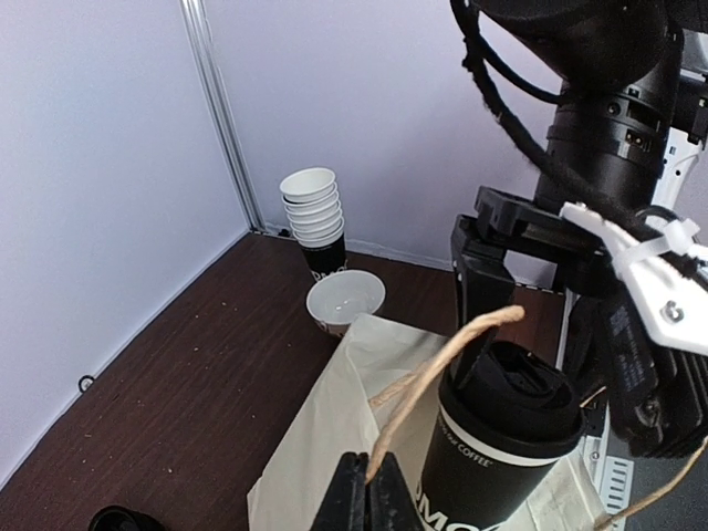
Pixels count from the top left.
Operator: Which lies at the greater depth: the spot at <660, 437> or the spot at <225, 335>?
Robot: the spot at <225, 335>
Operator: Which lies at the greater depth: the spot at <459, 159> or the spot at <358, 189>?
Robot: the spot at <358, 189>
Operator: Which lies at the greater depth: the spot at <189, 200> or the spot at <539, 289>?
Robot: the spot at <189, 200>
